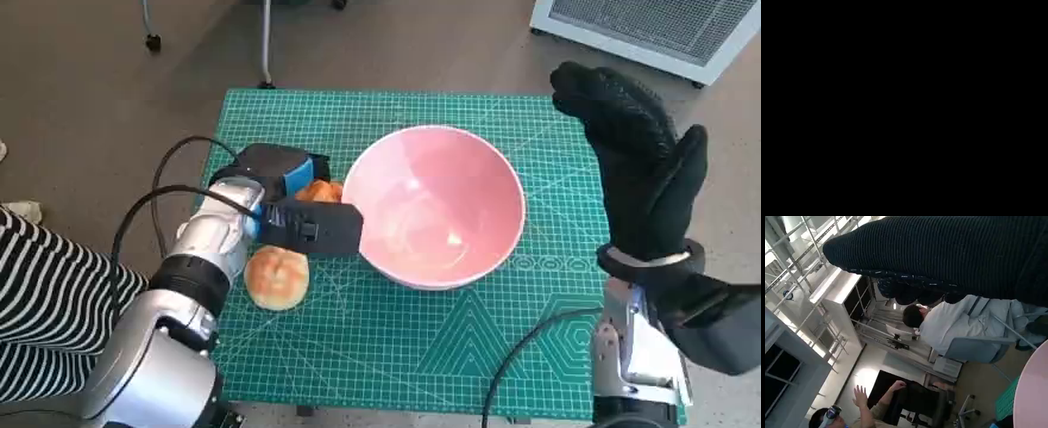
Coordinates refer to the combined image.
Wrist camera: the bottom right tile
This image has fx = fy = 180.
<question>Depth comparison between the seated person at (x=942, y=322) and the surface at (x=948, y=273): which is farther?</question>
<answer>seated person at (x=942, y=322)</answer>
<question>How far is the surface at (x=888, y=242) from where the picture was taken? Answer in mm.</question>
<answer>76</answer>
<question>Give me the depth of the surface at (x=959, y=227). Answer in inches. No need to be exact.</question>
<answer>3</answer>
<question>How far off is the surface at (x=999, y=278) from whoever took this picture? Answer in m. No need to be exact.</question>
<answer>0.07</answer>
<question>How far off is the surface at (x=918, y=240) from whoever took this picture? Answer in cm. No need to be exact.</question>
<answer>7</answer>
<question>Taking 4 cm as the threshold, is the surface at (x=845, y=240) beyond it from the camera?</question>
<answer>yes</answer>
